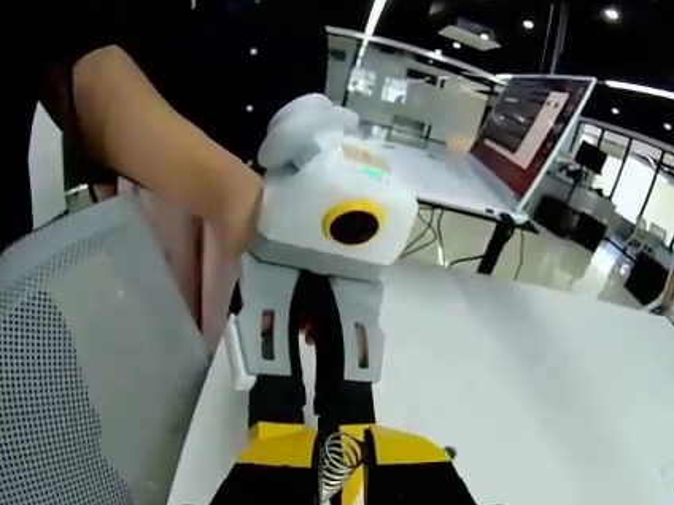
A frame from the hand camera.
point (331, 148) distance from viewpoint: 148mm
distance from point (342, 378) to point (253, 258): 76mm
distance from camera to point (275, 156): 157mm
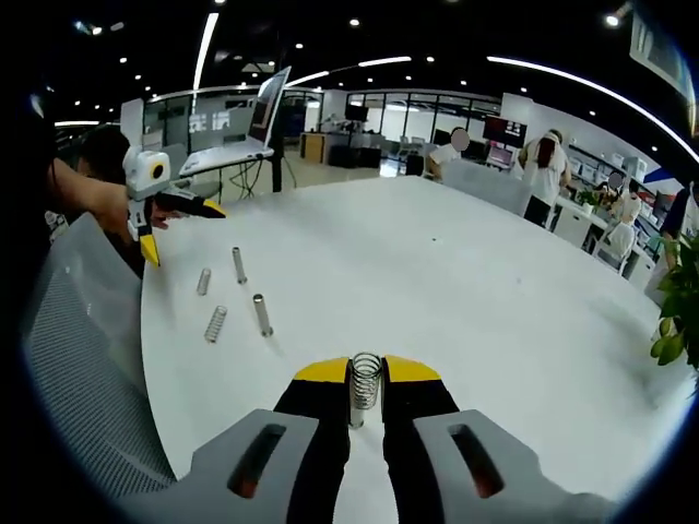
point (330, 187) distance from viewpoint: 825mm
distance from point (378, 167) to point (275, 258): 5150mm
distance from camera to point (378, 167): 5052mm
